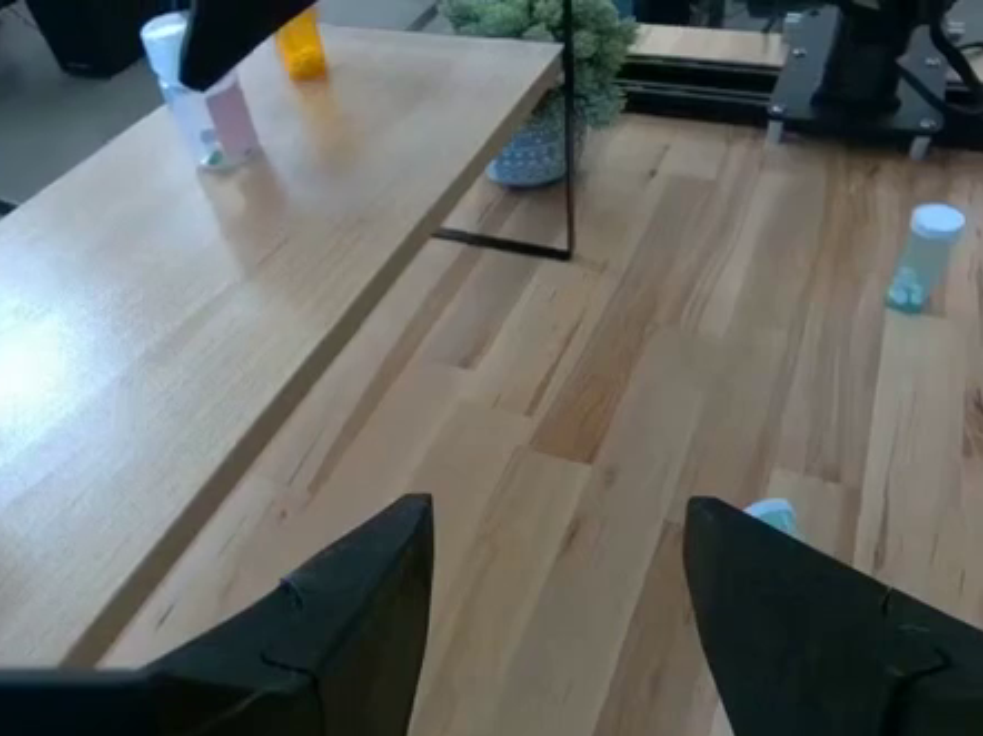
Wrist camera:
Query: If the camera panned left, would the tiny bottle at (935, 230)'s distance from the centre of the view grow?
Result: yes
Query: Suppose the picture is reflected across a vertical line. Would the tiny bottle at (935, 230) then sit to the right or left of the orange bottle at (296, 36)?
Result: left
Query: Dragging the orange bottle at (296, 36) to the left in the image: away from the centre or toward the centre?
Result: away from the centre
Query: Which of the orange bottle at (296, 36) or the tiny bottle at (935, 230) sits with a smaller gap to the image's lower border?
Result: the tiny bottle
